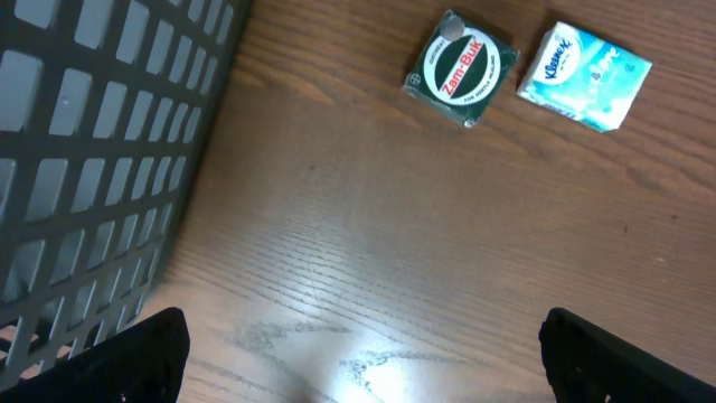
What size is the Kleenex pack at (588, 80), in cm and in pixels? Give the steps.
True size ≈ 7.5 cm
Opposite edges: (537, 56), (632, 101)
Size in the image = √((632 - 537)² + (101 - 56)²) = 105 px
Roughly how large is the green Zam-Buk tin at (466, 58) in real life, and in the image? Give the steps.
True size ≈ 6.3 cm
Opposite edges: (436, 108), (484, 31)
Size in the image = √((484 - 436)² + (108 - 31)²) = 91 px
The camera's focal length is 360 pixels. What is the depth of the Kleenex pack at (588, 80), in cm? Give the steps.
Depth = focal length × true size / size in the image = 360 × 7.5 / 105 = 25.7 cm
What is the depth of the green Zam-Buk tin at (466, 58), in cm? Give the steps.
Depth = focal length × true size / size in the image = 360 × 6.3 / 91 = 24.9 cm
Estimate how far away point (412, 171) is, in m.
0.30
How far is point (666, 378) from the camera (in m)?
0.06
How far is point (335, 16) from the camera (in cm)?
29.1
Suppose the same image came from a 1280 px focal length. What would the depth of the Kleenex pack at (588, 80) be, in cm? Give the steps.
Depth = focal length × true size / size in the image = 1280 × 7.5 / 105 = 91.4 cm
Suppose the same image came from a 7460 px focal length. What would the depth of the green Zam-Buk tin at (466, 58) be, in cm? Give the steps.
Depth = focal length × true size / size in the image = 7460 × 6.3 / 91 = 516.5 cm
